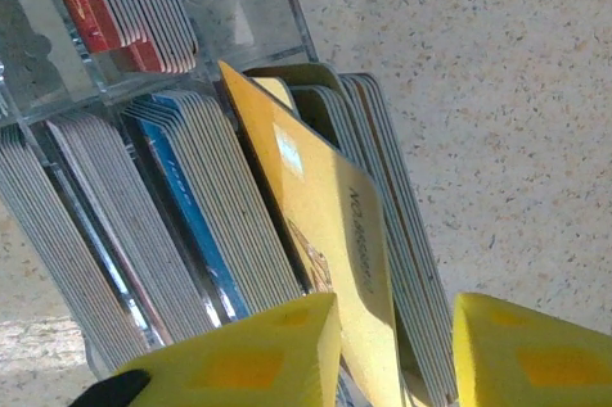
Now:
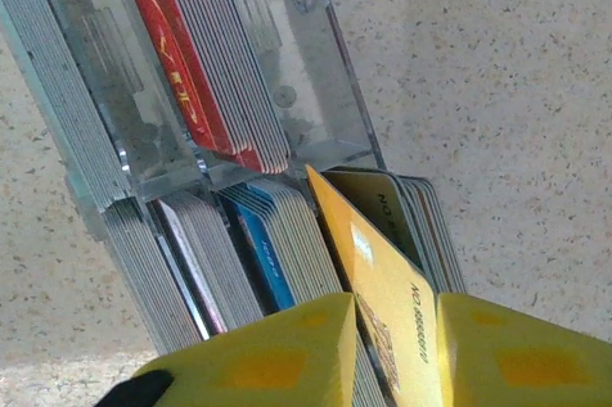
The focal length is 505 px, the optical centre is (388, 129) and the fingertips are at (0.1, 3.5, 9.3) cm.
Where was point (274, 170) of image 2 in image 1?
[178, 68]
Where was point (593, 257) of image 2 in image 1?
[552, 197]
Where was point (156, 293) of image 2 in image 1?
[50, 236]
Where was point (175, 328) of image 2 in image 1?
[76, 274]
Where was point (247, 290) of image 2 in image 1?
[158, 225]
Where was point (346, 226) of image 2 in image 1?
[268, 133]
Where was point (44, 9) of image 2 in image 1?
out of view
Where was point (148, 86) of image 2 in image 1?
out of view
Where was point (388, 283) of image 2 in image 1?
[322, 198]
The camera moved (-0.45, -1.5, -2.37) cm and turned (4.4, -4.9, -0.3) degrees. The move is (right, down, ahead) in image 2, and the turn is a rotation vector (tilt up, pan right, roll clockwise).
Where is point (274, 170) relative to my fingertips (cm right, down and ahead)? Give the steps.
Match in image 1: (178, 68)
Lens distortion: small
Corrected for the turn = (178, 68) rotated by (-4.4, 4.9, 0.3) degrees = (228, 107)
Shift in y = 107 − 170 = -63 px
Pixels from centre = 107 − 129 = -22 px
Depth = (focal length × move down − pixels from centre × move ahead) ÷ shift = (505 × (-1.5) − (-22) × (-2.37)) ÷ (-63) = (-757.5 − 52.14) ÷ (-63) = -809.64 ÷ (-63) = 12.9 cm
Right of the camera = (x − centre x) × depth ÷ focal length = (274 − 388) × 12.9 ÷ 505 = -2.9 cm
Down from the camera = (y − centre y) × depth ÷ focal length = (170 − 129) × 12.9 ÷ 505 = 1.0 cm
From the fingertips = (right, down, depth) − fingertips = (-2.9, 1.0, 12.9) − (0.1, 3.5, 9.3) = (-3.0, -2.5, 3.6) cm
Between the fingers? no
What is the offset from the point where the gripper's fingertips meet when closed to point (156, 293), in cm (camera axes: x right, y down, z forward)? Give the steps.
Match in image 1: (50, 236)
Lens distortion: small
Corrected for the turn = (50, 236) rotated by (-4.4, 4.9, 0.3) degrees = (103, 269)
Shift in x = 103 − 156 = -53 px
Pixels from centre = 103 − 388 = -285 px
Depth = (focal length × move right − pixels from centre × move ahead) ÷ shift = (505 × (-0.45) − (-285) × (-2.37)) ÷ (-53) = (-227.25 − 675.45) ÷ (-53) = -902.7 ÷ (-53) = 17.0 cm
Right of the camera = (x − centre x) × depth ÷ focal length = (156 − 388) × 17.0 ÷ 505 = -7.8 cm
Down from the camera = (y − centre y) × depth ÷ focal length = (293 − 129) × 17.0 ÷ 505 = 5.5 cm
From the fingertips = (right, down, depth) − fingertips = (-7.8, 5.5, 17.0) − (0.1, 3.5, 9.3) = (-7.9, 2.0, 7.7) cm
Between the fingers? no
